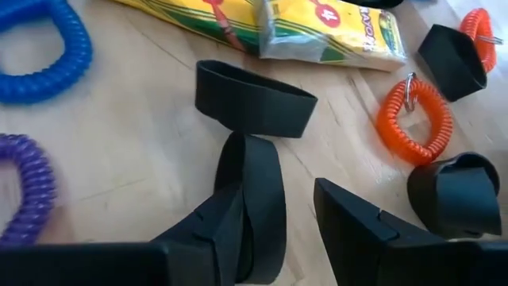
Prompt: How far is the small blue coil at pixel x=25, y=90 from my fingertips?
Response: 109 mm

